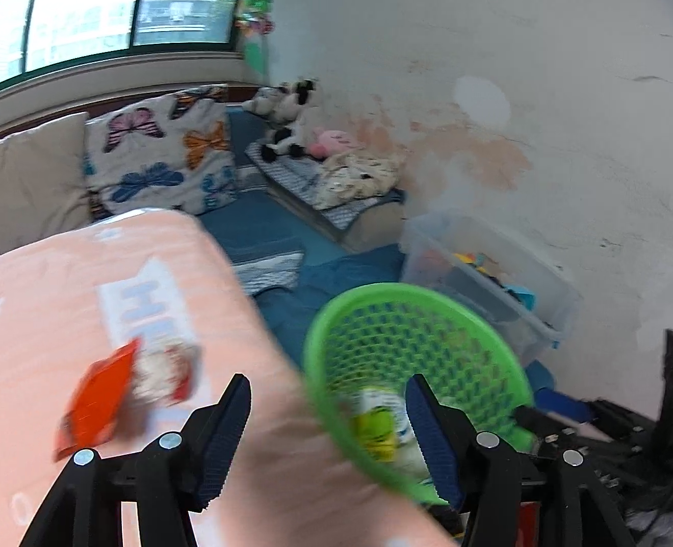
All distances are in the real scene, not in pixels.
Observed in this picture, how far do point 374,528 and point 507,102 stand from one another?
95.3 cm

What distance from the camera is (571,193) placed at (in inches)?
24.80

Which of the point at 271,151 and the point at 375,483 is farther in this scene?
the point at 271,151

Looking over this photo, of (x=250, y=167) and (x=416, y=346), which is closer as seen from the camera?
(x=416, y=346)

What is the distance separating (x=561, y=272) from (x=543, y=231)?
12.5cm

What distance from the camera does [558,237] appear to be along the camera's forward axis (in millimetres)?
692

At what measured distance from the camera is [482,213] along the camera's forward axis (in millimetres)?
859

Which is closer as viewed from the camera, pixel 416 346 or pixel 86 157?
pixel 416 346

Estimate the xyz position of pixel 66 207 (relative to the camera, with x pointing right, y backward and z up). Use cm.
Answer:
(-85.0, -70.7, 23.5)

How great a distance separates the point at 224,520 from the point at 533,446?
0.295 metres

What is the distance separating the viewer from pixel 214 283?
1.124ft

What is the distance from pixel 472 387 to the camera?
1.255 ft

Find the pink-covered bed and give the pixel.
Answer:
(11, 362)

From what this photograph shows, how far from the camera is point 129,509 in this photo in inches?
5.32

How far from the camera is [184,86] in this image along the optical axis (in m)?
1.412

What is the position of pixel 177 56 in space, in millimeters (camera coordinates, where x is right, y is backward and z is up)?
(-882, -1303, 1272)

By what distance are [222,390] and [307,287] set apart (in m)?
0.585

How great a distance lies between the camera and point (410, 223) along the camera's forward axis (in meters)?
0.693
